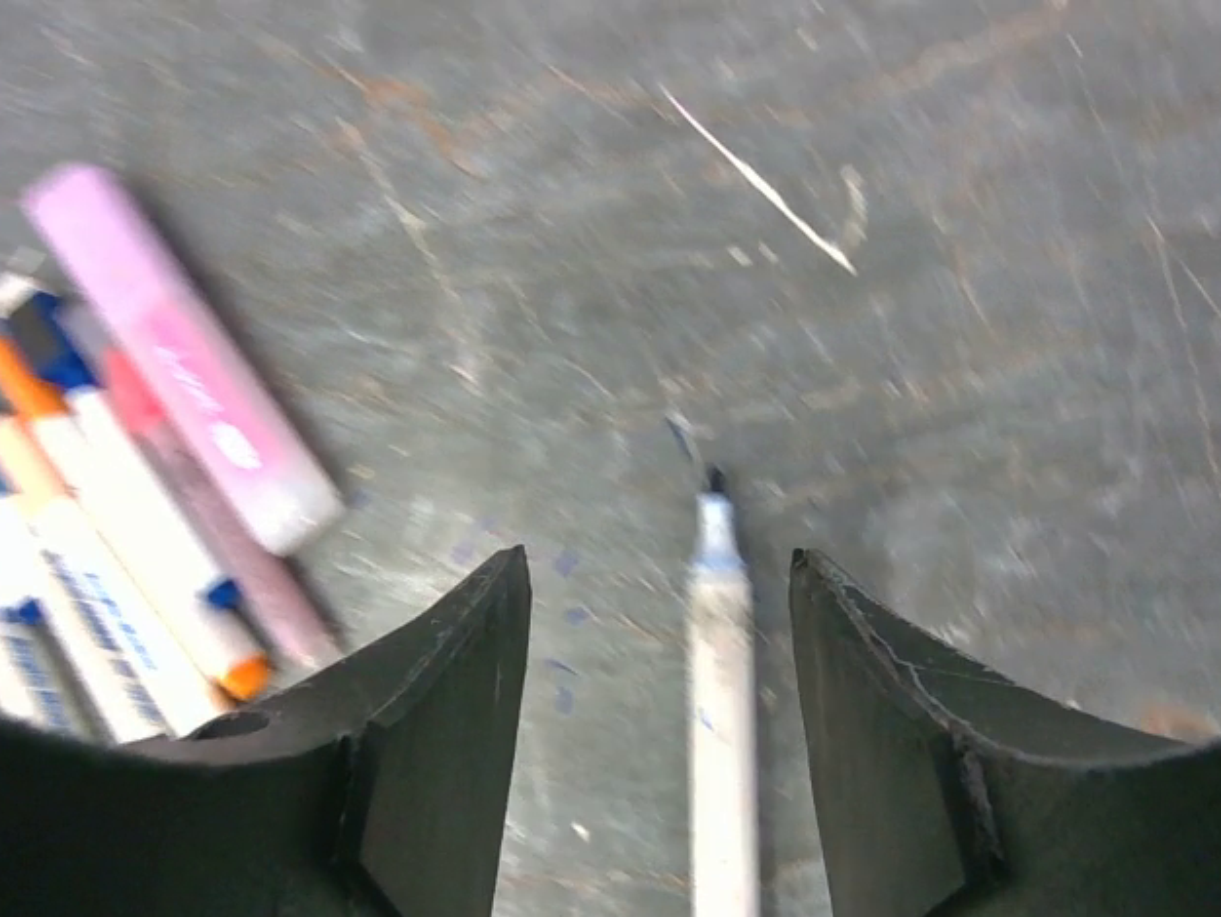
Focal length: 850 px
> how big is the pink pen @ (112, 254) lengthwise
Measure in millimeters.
It measures roughly 119 mm.
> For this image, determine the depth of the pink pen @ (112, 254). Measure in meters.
It's about 0.219 m away.
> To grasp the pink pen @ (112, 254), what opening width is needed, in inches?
Maybe 0.9 in.
